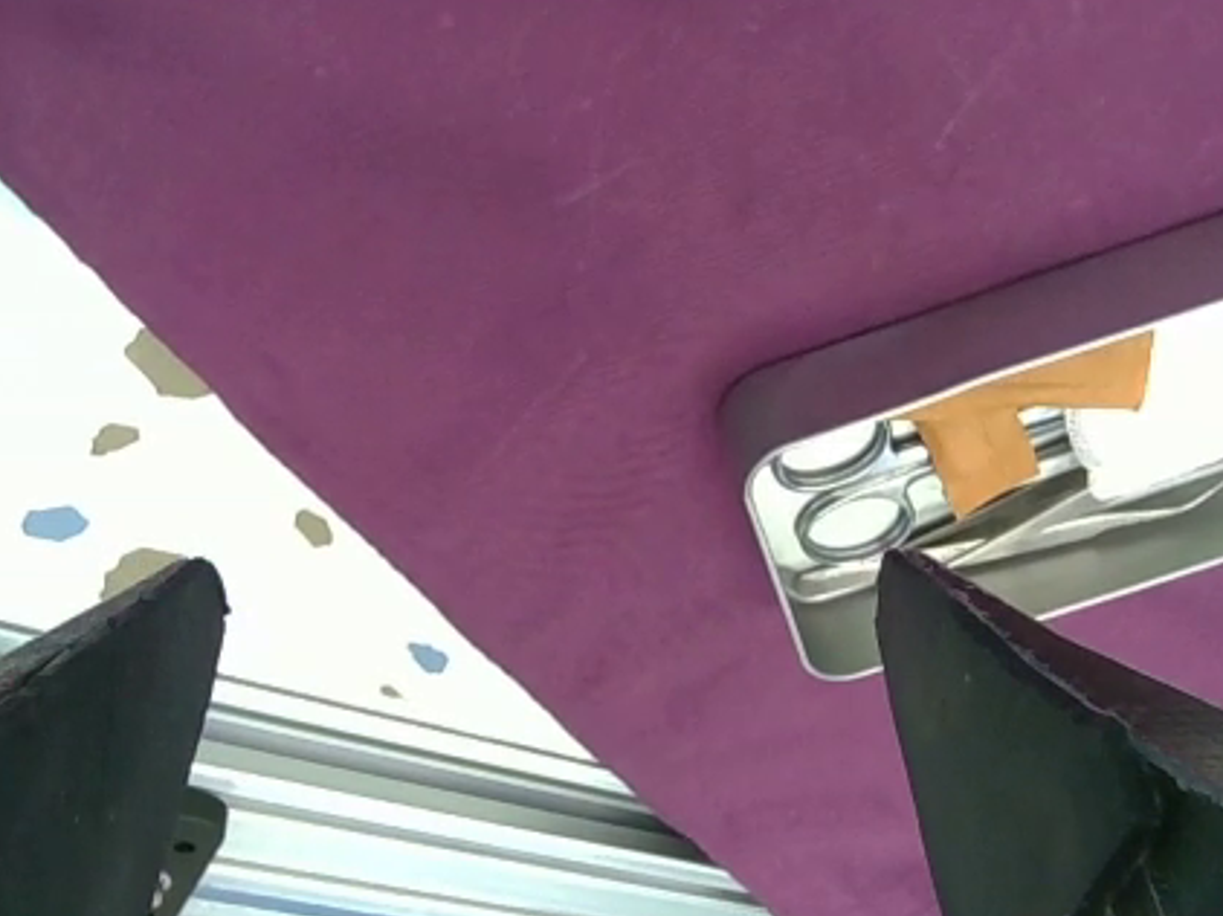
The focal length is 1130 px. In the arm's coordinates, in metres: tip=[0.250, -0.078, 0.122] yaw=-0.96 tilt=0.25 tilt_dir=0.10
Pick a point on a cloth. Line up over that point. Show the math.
Cloth: at (508, 62)
Spot straight below the gripper: (504, 199)
Error right in the image ~ 0.002 m
Error up in the image ~ 0.029 m
Image right, in the arm's axes = (cos(yaw), sin(yaw)) = (cos(-0.96), sin(-0.96)) = (0.574, -0.819)
Image up, in the arm's axes = (-sin(yaw), cos(yaw)) = (0.819, 0.574)
Move = error right * image right + error up * image up = 0.002 * (0.574, -0.819) + 0.029 * (0.819, 0.574) = (0.025, 0.015) m
Target = tip + move = (0.250, -0.078) + (0.025, 0.015) = (0.275, -0.063) m
Distance to move = sqrt(0.025**2 + 0.015**2) = 0.029 m
Lined up to begin with (within 0.02 m)? 0.029 >= 0.02, so no
